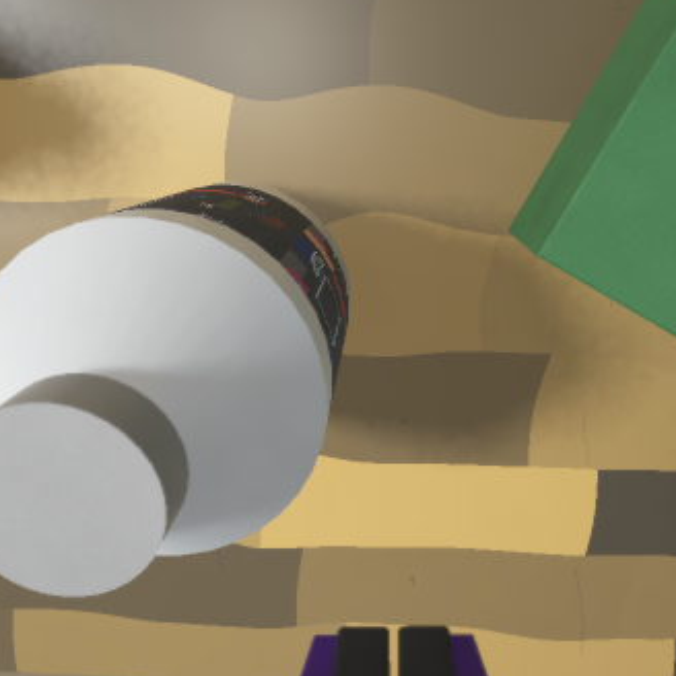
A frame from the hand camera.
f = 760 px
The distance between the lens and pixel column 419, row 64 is 22 centimetres.
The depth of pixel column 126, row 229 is 14 centimetres.
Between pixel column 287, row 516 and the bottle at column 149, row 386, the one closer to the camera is the bottle at column 149, row 386.
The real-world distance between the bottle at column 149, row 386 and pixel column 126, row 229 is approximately 3 centimetres.
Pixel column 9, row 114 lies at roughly 23 centimetres from the camera.
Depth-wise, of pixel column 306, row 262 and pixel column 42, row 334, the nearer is pixel column 42, row 334.
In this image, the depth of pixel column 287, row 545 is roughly 26 centimetres.
